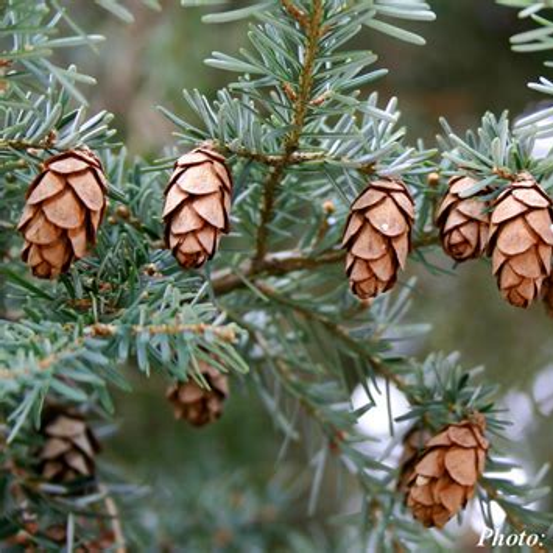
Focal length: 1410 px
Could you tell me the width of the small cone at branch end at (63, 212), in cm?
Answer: 1.2 cm wide.
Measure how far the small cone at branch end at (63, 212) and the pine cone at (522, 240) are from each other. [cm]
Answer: Best guess: 7.5 cm.
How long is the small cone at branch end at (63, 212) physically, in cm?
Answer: It measures roughly 2.2 cm.
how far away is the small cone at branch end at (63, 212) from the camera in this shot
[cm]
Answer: It's roughly 22.5 cm from the lens.
